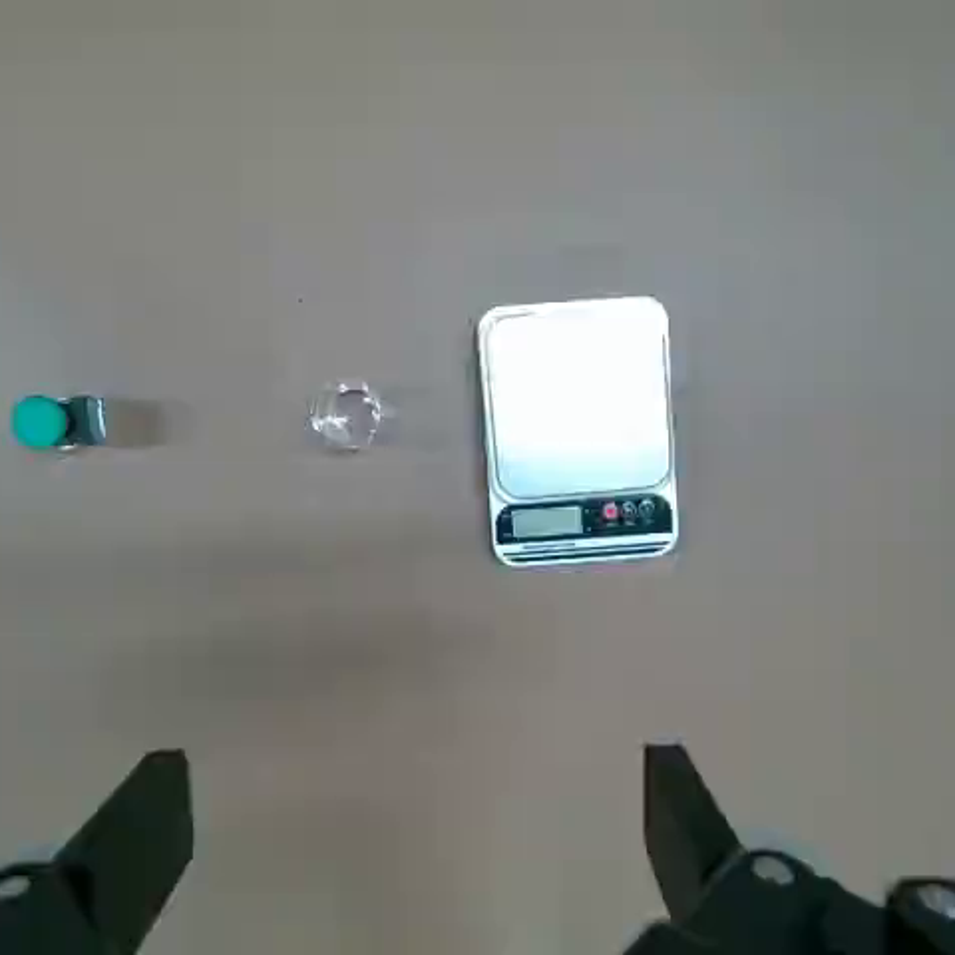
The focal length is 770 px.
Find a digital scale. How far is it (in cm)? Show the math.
Position in the image: (577, 422)
Opposite edges: (570, 300), (586, 562)
Size in pixels = √((586 − 570)² + (562 − 300)²) = 262 px
Actual size ≈ 20.4 cm
Distance = focal length × actual size ÷ size in pixels = 770 × 20.4 ÷ 262 = 60.0 cm
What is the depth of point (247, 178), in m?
0.60
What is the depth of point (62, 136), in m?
0.60
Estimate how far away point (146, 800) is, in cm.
12.8
